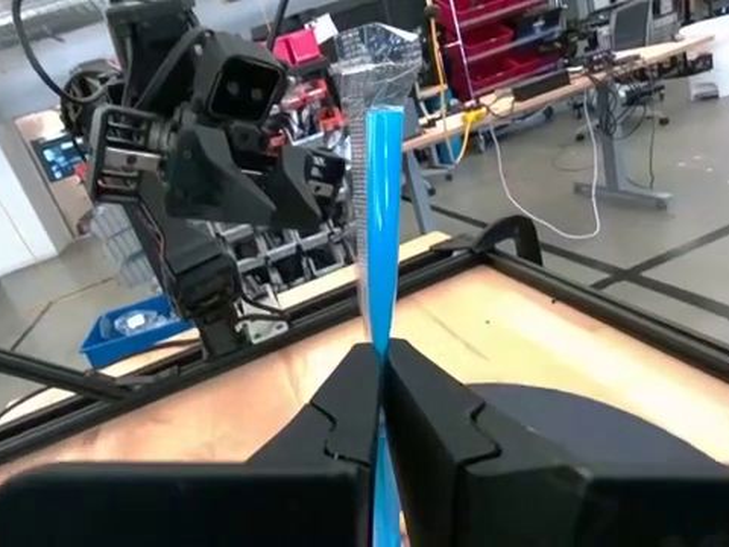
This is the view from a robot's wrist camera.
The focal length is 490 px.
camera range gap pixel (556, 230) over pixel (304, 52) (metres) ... 0.76
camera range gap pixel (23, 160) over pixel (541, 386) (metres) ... 4.37
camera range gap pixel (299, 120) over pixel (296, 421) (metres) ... 2.09
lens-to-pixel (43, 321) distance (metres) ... 3.82
